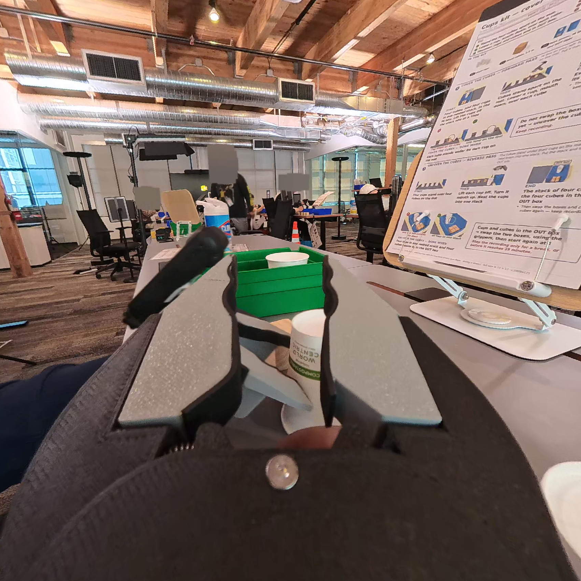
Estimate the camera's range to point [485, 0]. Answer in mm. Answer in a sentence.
The z-distance from the camera to point [485, 0] is 3338mm.

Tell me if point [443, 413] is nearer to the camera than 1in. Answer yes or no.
No

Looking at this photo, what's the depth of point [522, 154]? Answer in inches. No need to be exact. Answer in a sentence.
The depth of point [522, 154] is 15in.

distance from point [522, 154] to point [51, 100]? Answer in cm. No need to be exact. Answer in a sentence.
From point [522, 154] to point [51, 100] it is 648cm.

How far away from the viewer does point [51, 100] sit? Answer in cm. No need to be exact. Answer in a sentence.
Point [51, 100] appears at a camera distance of 428cm.

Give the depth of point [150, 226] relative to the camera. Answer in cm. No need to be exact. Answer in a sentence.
Relative to the camera, point [150, 226] sits at a depth of 339cm.

